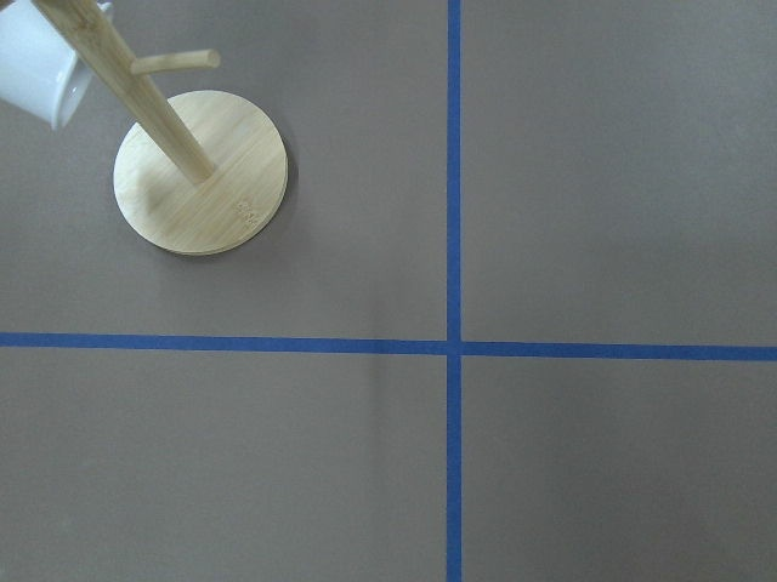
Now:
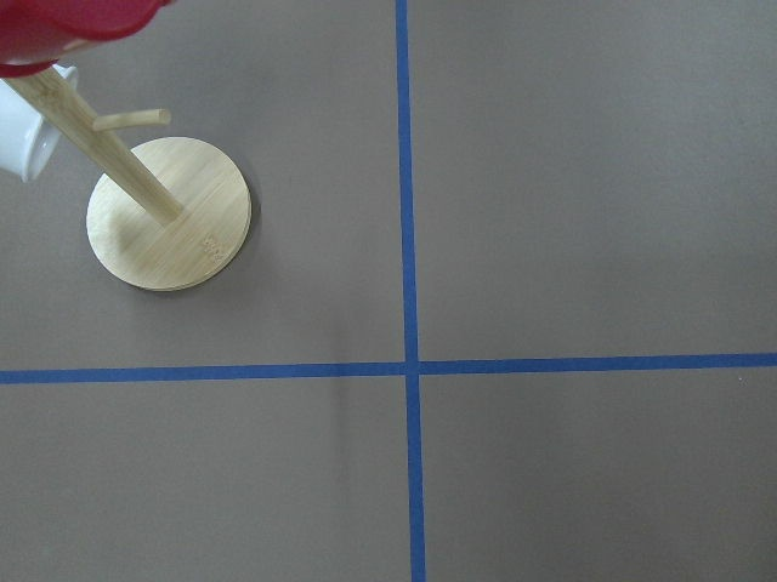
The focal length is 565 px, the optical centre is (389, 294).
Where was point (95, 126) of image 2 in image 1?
[133, 69]
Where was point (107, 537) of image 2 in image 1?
[129, 510]
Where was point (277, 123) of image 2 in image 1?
[318, 80]
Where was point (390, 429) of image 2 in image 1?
[429, 411]
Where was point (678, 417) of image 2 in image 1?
[733, 412]
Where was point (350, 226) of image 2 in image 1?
[392, 194]
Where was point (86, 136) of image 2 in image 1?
[125, 80]
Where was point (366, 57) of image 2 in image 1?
[415, 13]
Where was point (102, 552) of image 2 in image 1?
[124, 525]
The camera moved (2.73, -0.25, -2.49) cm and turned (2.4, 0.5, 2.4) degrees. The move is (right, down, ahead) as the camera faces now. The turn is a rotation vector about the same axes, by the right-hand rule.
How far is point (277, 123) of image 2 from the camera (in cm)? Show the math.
In image 1: (318, 80)
Lens distortion: small
With the camera's turn undone = (318, 80) rotated by (-2.4, -0.5, -2.4) degrees = (306, 110)
Shift in x = 306 - 277 = 29 px
Pixels from centre = 306 - 389 = -83 px
Depth = (focal length * move right - pixels from centre * move ahead) / shift = (565 * 2.73 - (-83) * (-2.49)) / 29 = (1542.45 - 206.67) / 29 = 1335.78 / 29 = 46.1 cm
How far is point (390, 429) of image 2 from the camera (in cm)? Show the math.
In image 1: (429, 411)
Lens distortion: small
With the camera's turn undone = (429, 411) rotated by (-2.4, -0.5, -2.4) degrees = (430, 434)
Shift in x = 430 - 390 = 40 px
Pixels from centre = 430 - 389 = 41 px
Depth = (focal length * move right - pixels from centre * move ahead) / shift = (565 * 2.73 - 41 * (-2.49)) / 40 = (1542.45 - (-102.09)) / 40 = 1644.54 / 40 = 41.1 cm
